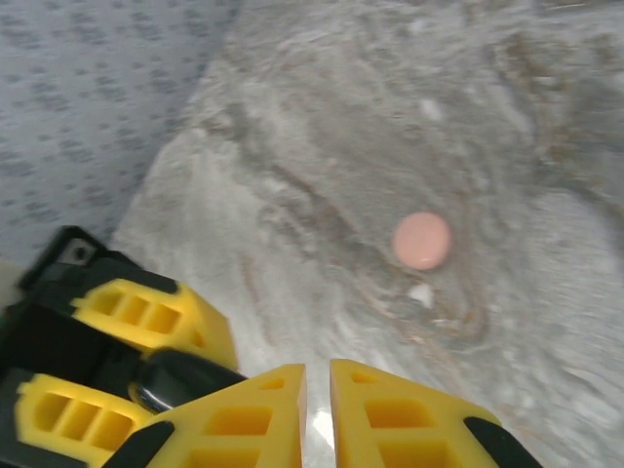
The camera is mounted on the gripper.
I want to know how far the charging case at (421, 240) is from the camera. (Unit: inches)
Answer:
12.3 in.
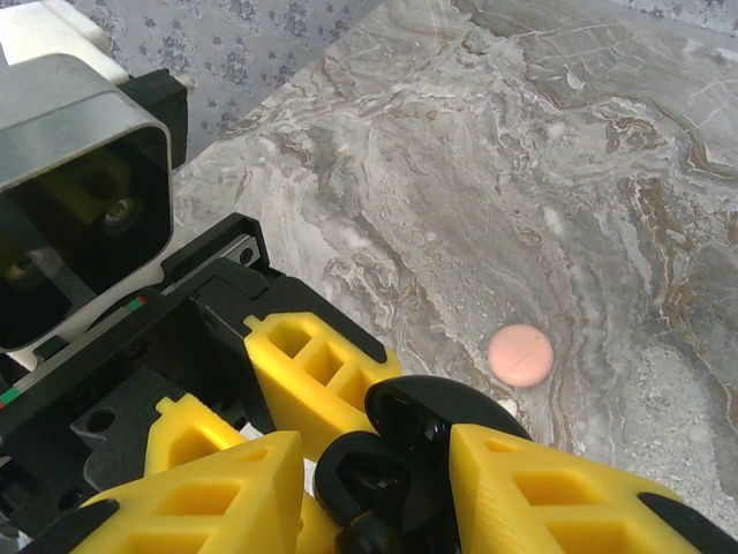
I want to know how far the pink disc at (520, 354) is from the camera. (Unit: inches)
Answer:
13.7 in.
